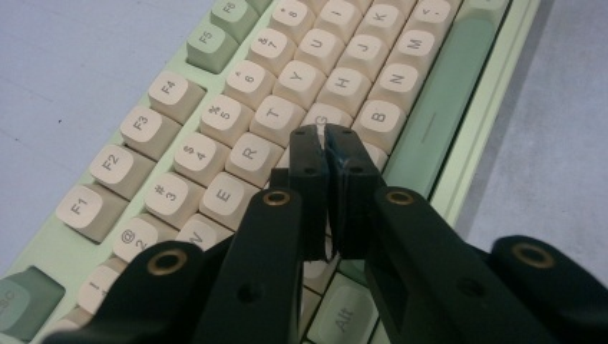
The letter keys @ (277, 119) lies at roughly 12 centimeters from the camera.
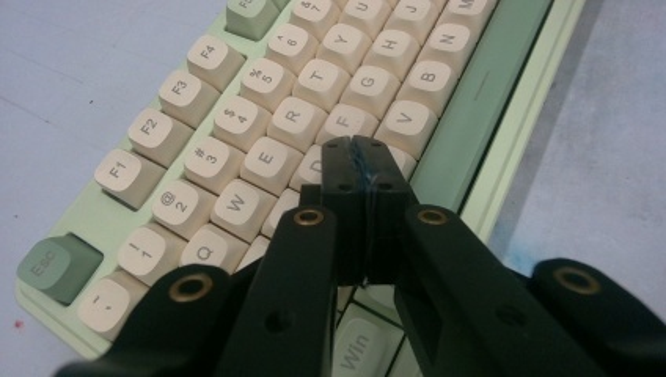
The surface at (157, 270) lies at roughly 11 centimeters from the camera.
